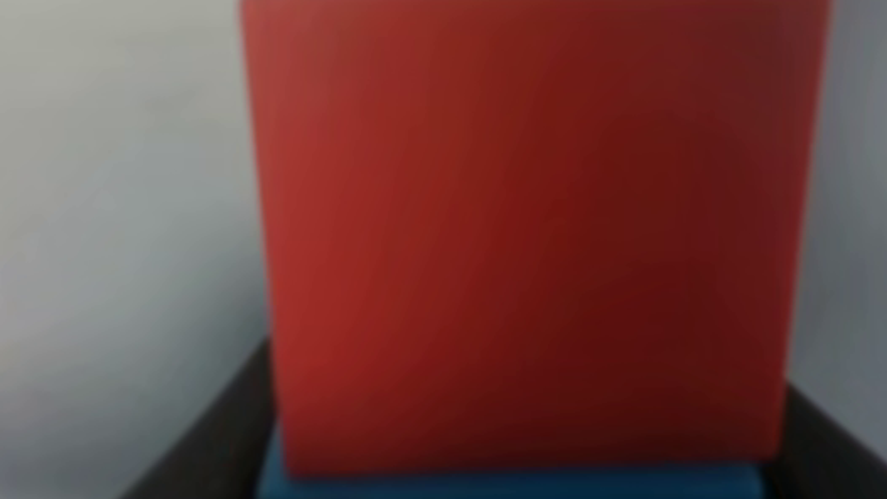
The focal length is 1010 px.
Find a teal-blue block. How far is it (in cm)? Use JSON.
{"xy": [724, 491], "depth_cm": 8.6}
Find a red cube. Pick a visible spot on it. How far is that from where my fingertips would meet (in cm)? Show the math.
Where the fingertips would meet: at (484, 383), depth ~ 12.0 cm
Red cube: at (533, 100), depth ~ 7.2 cm
Forward = object depth - fingertip depth = 7.2 - 12.0 = -4.8 cm
Right of the fingertips ~ 0.2 cm
Down from the fingertips ~ -3.2 cm
Distance = sqrt(forward**2 + right**2 + down**2) = sqrt((-4.8)**2 + 0.2**2 + (-3.2)**2) = 5.8 cm
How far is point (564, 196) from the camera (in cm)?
7.6
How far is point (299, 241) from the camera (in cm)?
7.7
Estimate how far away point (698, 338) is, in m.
0.082
